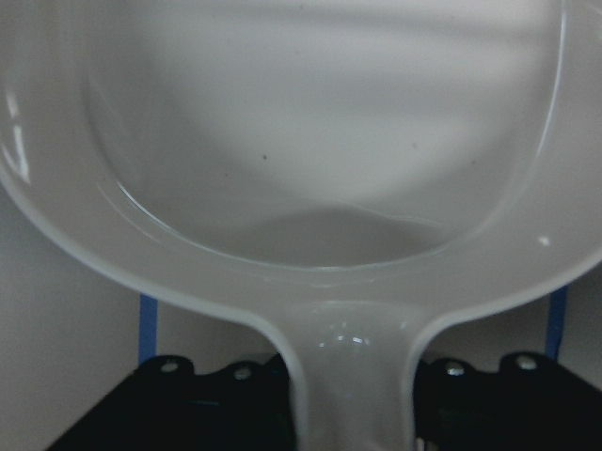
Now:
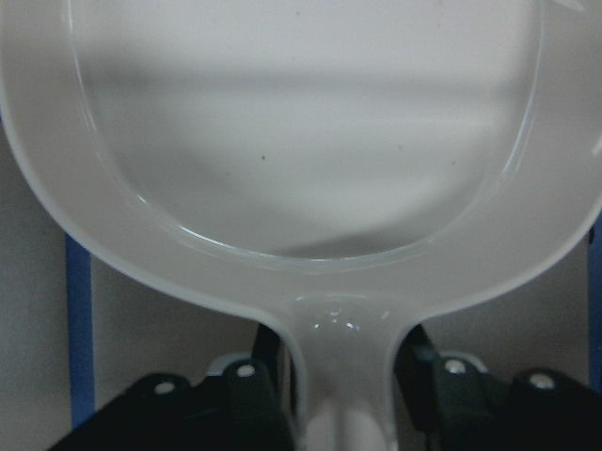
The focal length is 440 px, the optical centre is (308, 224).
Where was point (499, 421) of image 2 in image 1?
on the gripper
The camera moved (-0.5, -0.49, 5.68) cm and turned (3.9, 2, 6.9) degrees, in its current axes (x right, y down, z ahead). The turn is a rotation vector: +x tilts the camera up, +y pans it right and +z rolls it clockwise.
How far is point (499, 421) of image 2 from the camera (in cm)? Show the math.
Same point in image 1: it moves with the camera, so can't triangulate
Estimated depth ≈ 9.2 cm
